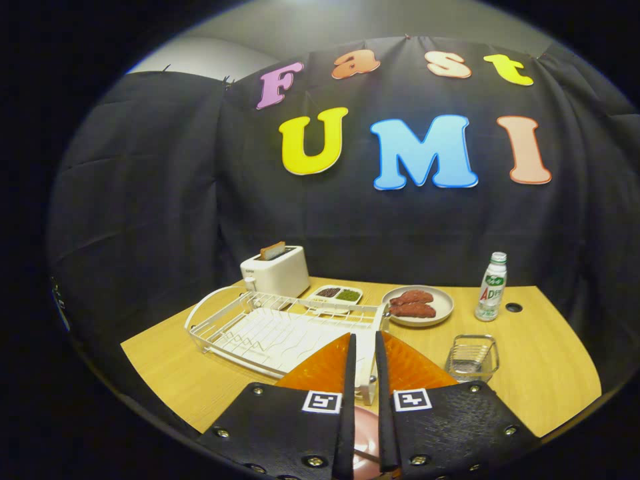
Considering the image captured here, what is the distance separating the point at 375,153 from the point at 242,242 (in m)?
0.742

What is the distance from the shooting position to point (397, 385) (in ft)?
0.228

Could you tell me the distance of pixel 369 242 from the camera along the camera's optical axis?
75.0cm

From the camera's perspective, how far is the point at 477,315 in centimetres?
40.2

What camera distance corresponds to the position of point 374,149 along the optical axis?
2.227 feet

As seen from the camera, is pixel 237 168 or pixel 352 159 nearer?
pixel 352 159

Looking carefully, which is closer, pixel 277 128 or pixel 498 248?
pixel 498 248

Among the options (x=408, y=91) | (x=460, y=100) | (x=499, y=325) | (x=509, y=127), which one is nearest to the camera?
(x=499, y=325)

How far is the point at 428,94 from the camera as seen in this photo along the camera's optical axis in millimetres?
538

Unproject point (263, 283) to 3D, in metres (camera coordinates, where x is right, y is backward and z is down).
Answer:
(-0.160, -0.582, 0.133)

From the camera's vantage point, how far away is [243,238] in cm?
103.7

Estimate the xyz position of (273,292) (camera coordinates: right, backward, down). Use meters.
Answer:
(-0.138, -0.595, 0.166)

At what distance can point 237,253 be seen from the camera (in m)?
1.029

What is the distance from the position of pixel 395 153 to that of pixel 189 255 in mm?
993

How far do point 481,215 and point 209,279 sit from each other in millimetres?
1198

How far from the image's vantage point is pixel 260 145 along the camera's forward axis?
896mm

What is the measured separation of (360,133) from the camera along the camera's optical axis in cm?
69.0

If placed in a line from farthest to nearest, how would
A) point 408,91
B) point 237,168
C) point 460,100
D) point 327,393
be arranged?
point 237,168, point 408,91, point 460,100, point 327,393

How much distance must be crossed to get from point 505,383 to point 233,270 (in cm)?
115.2

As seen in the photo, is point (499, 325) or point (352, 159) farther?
point (352, 159)

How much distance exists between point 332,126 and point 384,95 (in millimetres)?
246

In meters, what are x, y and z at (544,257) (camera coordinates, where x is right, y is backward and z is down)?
(0.748, -0.442, 0.058)

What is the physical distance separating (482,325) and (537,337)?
0.509ft
